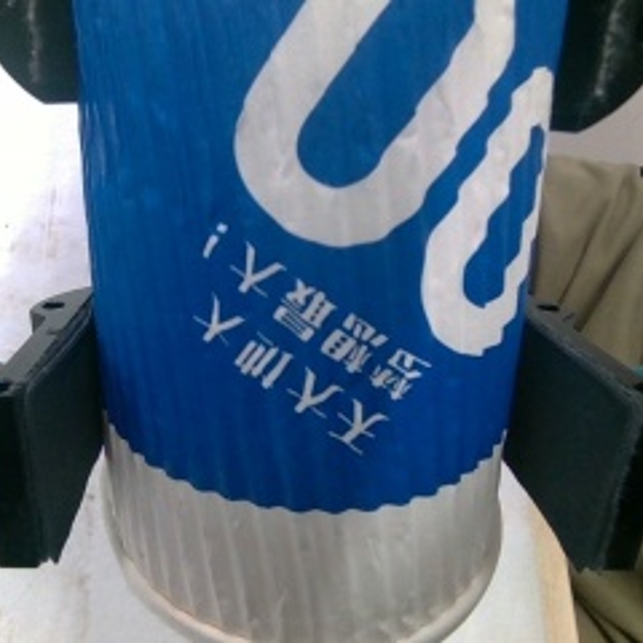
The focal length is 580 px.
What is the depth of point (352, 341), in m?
0.064
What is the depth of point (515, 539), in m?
0.182
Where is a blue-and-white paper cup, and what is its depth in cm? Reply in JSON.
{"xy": [314, 132], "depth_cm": 5.6}
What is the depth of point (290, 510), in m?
0.071
